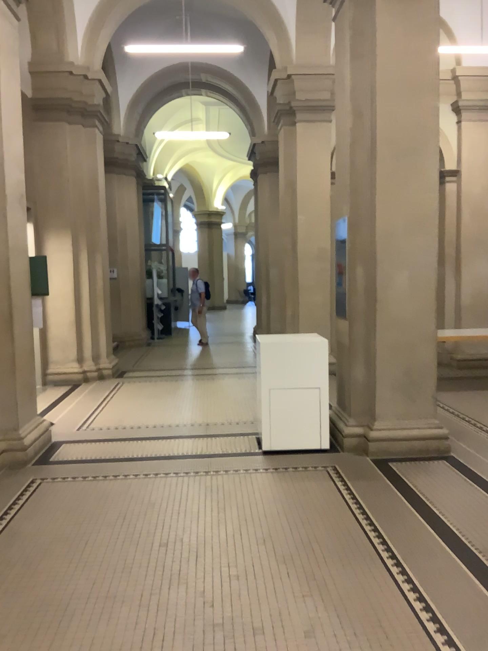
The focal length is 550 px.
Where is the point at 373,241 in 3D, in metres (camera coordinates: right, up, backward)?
(1.12, 0.66, -4.67)

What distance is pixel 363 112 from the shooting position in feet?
15.5

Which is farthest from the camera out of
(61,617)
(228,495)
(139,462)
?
(139,462)

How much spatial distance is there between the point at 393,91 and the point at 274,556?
3750 mm

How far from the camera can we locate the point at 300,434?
15.6 ft

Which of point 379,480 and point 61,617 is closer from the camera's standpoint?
point 61,617

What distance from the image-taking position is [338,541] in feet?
10.4

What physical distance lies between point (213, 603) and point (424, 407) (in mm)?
2819

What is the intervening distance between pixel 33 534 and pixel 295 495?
173 centimetres

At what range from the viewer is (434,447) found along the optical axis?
467cm

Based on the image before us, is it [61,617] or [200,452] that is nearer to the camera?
[61,617]

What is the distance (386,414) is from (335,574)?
2.16 meters

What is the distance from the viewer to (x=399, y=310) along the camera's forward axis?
15.3 ft

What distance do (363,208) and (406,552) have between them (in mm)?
2834

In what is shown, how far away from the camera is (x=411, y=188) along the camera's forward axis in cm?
460

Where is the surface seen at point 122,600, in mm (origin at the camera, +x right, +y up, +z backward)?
(-586, -1365, -2643)

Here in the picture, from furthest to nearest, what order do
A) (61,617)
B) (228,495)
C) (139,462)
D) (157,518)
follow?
(139,462) > (228,495) > (157,518) > (61,617)

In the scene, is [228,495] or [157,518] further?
[228,495]

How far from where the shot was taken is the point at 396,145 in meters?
4.57

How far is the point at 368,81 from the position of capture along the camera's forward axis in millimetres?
4621

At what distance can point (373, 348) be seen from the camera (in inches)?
188

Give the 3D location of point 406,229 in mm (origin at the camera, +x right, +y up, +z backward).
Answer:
(1387, 758, -4621)

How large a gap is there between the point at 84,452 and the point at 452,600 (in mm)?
3240
